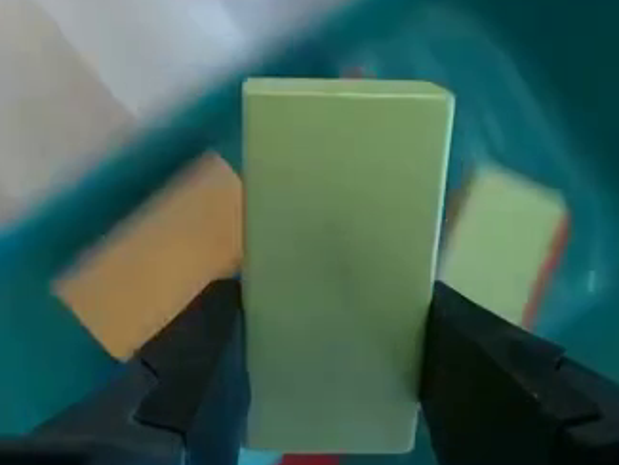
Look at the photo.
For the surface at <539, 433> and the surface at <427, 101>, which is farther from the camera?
surface at <427, 101>
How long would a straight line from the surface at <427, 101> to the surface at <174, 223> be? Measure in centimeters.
10.3
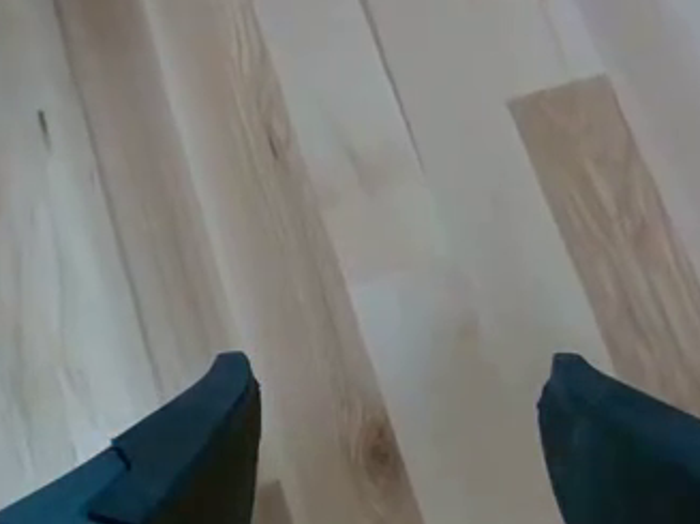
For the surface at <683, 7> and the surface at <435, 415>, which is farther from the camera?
surface at <683, 7>
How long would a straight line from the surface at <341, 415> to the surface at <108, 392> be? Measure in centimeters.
8.4
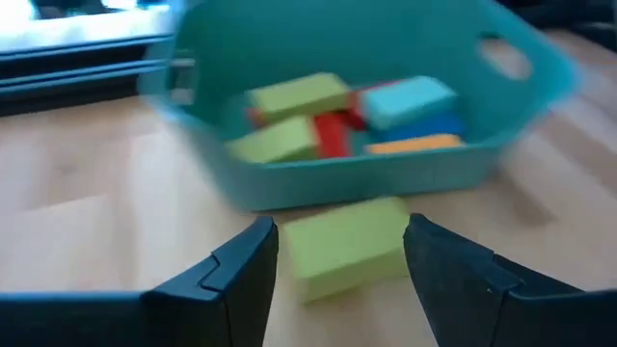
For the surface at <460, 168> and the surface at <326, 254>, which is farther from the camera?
surface at <460, 168>
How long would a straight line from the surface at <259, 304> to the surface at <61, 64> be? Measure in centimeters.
32.7
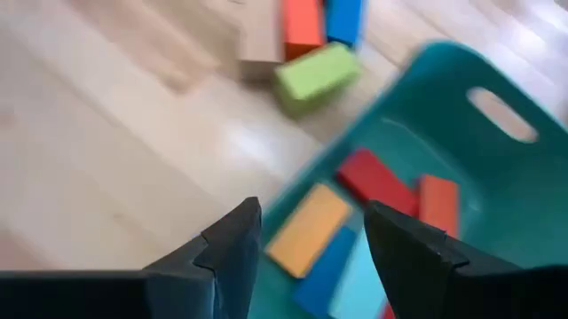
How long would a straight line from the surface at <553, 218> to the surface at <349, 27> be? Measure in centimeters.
19.7
